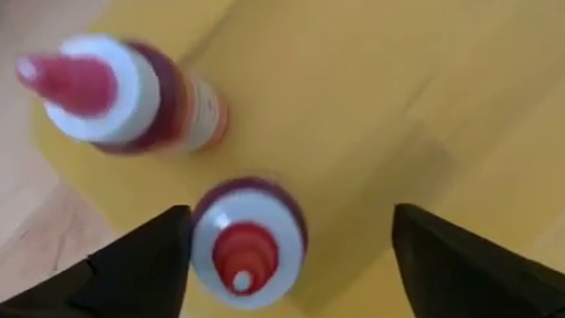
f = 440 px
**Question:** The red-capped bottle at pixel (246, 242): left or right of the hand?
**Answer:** left

